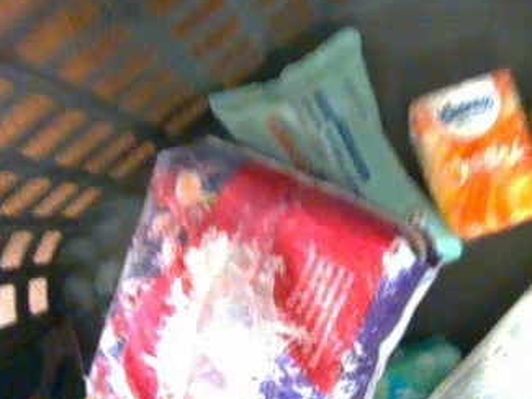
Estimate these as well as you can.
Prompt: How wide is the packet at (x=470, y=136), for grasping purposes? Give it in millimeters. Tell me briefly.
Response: Something like 54 millimeters.

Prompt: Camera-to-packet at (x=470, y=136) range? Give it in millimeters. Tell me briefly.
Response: Close to 263 millimeters.

